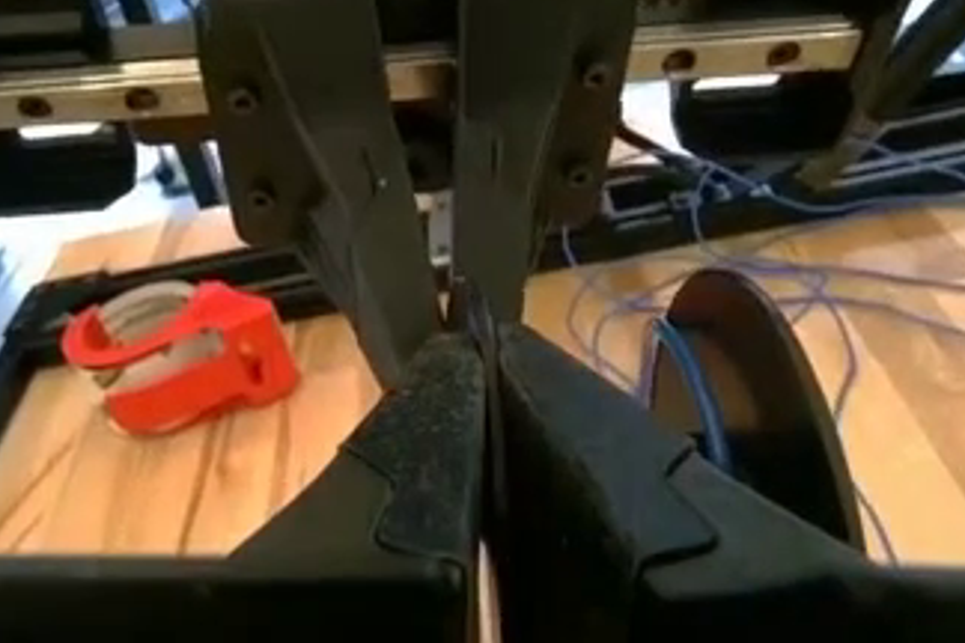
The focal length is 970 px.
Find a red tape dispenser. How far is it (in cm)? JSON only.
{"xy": [183, 352], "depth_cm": 53.4}
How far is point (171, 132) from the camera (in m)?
0.197
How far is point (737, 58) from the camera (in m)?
0.191
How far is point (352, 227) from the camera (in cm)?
15.1
